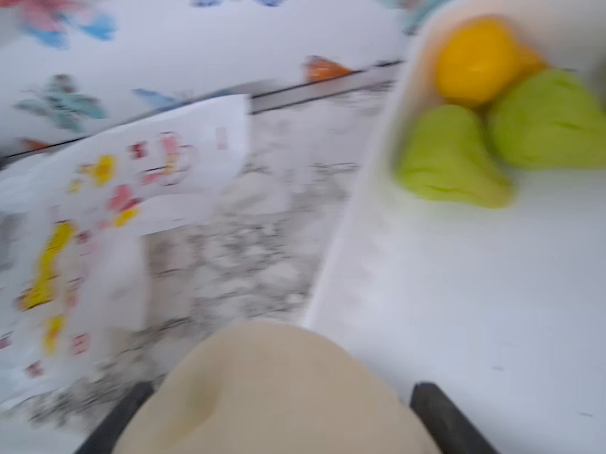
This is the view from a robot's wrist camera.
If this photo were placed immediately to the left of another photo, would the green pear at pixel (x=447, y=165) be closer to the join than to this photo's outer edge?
yes
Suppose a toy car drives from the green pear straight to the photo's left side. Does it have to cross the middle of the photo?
yes
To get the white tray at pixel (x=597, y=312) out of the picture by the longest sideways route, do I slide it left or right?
left
